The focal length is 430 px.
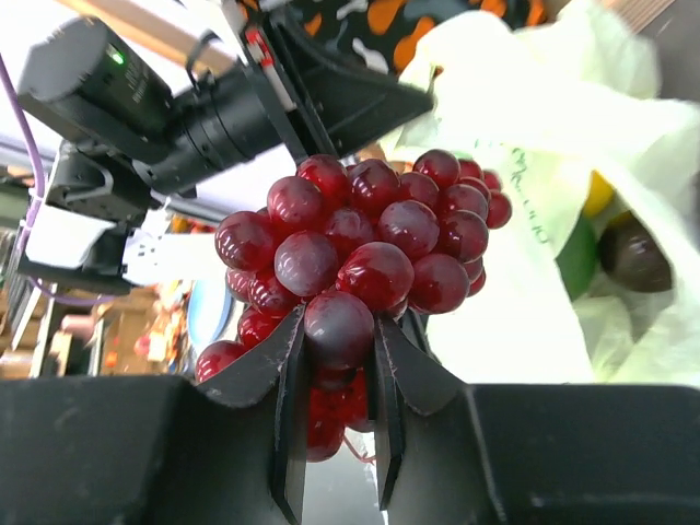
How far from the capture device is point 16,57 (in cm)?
50.8

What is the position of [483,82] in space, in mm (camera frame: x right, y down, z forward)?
(82, -111, 264)

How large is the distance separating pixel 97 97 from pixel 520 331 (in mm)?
322

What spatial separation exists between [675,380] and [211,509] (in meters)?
0.339

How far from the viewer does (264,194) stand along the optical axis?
87.7 cm

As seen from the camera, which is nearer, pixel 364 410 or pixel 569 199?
pixel 364 410

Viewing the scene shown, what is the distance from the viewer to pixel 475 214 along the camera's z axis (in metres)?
0.159

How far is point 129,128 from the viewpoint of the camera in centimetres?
25.3

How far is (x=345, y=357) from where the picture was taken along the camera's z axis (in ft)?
0.378

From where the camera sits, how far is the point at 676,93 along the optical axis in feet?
1.182

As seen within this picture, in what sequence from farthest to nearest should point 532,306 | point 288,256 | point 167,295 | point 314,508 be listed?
1. point 167,295
2. point 314,508
3. point 532,306
4. point 288,256

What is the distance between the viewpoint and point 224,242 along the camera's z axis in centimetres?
14.2

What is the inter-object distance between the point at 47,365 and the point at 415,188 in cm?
405.0

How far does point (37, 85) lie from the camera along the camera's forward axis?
9.10 inches

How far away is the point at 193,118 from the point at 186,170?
35mm

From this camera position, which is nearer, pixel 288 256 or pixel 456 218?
pixel 288 256

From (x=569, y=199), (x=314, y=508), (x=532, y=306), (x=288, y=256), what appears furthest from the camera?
(x=314, y=508)

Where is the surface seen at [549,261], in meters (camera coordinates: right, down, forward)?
(0.143, 0.000, 0.308)

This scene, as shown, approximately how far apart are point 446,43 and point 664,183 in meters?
0.159

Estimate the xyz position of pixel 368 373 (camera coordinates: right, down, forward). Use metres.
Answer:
(0.005, 0.033, 0.126)

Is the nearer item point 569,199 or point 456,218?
point 456,218

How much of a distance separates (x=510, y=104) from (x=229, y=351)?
222mm

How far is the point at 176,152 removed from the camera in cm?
28.0
